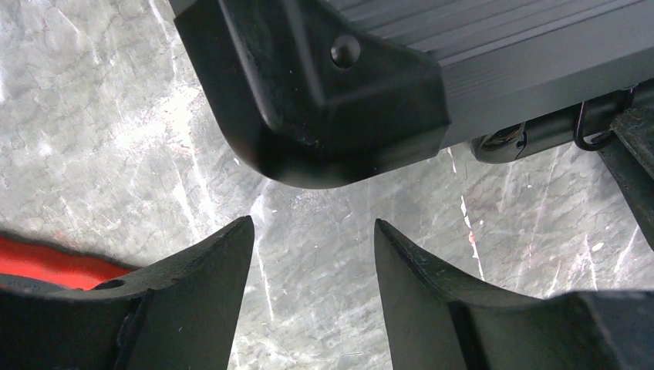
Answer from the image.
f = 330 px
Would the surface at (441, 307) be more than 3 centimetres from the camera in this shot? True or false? True.
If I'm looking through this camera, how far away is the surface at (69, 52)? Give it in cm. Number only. 14.8
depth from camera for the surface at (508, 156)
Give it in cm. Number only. 17.4
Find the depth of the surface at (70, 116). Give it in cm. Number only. 15.8
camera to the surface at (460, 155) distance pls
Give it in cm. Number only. 19.2
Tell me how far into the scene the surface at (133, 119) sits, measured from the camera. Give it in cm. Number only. 16.2
